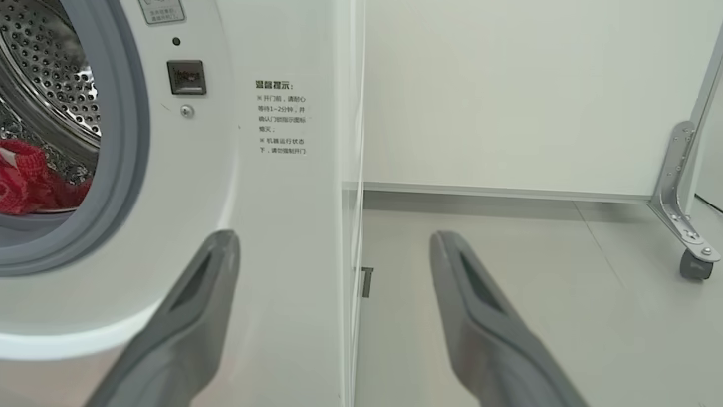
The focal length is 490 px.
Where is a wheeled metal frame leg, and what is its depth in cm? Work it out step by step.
Position in the image: (667, 207)
Opposite edges: (669, 142), (693, 279)
Size in the image = √((693 − 669)² + (279 − 142)²) = 139 px
True size ≈ 23.3 cm
Distance from the camera = focal length × true size / size in the image = 490 × 23.3 / 139 = 82.1 cm
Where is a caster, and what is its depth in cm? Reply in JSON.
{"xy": [694, 269], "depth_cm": 76.8}
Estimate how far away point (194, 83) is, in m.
0.279
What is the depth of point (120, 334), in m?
0.373
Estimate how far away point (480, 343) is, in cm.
7.8
